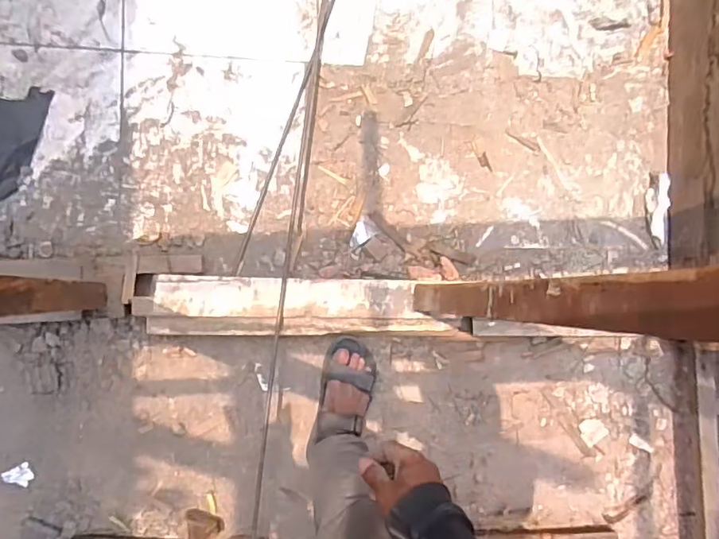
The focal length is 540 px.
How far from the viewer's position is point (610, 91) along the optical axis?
1.227 m

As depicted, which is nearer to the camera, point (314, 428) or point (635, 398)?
point (314, 428)

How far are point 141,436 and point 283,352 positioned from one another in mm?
320

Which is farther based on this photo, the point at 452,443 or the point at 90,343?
the point at 452,443

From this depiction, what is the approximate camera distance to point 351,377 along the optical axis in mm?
1082

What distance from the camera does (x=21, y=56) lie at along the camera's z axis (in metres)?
1.054

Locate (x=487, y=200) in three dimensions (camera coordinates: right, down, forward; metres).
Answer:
(0.283, -0.152, 1.188)

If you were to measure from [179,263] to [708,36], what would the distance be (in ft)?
3.959

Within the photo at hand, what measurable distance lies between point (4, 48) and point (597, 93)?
1254mm

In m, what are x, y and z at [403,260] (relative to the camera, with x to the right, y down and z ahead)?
(0.094, -0.020, 1.145)

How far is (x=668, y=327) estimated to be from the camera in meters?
0.409

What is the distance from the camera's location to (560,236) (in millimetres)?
1206

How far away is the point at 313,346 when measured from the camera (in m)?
1.097

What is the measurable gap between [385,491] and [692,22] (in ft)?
4.090

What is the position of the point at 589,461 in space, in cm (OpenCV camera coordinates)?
(51.8, 43.2, 120.7)

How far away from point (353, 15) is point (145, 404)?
91.9 centimetres

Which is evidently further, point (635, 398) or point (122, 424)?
point (635, 398)

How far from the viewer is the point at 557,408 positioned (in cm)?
120.5

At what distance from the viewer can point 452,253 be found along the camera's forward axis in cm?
113.2

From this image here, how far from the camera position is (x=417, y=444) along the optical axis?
3.743ft

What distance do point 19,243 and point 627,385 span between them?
4.308 feet
